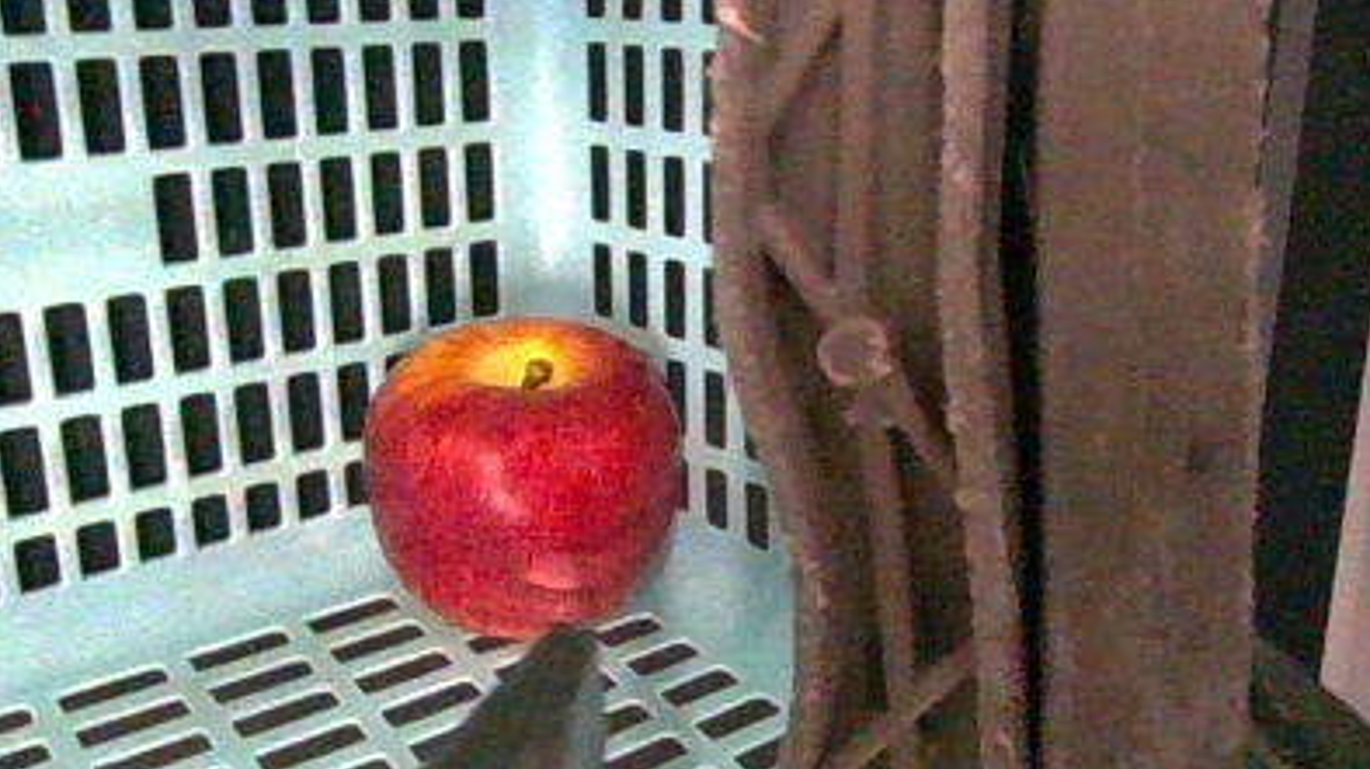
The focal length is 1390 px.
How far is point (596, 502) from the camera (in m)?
0.338
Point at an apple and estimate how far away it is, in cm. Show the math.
Pixel: (523, 474)
Edge pixels: (366, 480), (679, 480)
Apparent size = 679 - 366 = 313 px
Actual size ≈ 7.7 cm
Distance = focal length × actual size / apparent size = 1390 × 7.7 / 313 = 34.2 cm
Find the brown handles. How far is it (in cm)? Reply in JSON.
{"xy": [1138, 220], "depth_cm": 7.0}
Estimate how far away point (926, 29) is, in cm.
7.2
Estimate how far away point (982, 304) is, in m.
0.072
